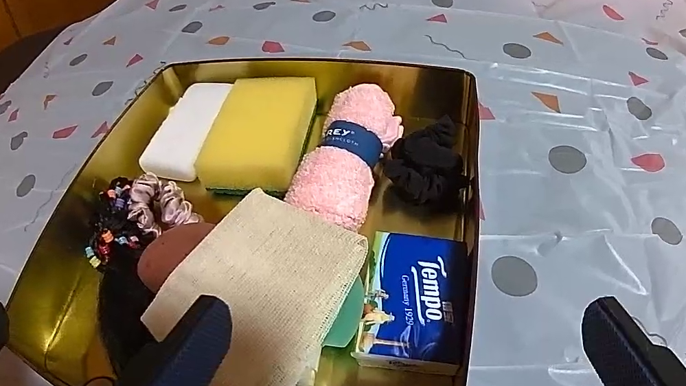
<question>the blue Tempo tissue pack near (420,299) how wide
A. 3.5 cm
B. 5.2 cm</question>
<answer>B. 5.2 cm</answer>
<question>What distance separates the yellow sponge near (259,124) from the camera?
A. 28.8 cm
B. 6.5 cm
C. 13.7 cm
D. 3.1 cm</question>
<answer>A. 28.8 cm</answer>
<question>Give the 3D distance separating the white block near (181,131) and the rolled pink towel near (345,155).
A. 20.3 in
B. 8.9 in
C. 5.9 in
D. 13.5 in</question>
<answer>C. 5.9 in</answer>
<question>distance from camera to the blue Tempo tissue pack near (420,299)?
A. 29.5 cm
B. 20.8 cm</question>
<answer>B. 20.8 cm</answer>
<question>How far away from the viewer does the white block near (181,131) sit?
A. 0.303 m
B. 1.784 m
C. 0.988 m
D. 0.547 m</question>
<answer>A. 0.303 m</answer>
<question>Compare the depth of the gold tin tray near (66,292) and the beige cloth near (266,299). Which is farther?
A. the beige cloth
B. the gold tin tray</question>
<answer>B. the gold tin tray</answer>
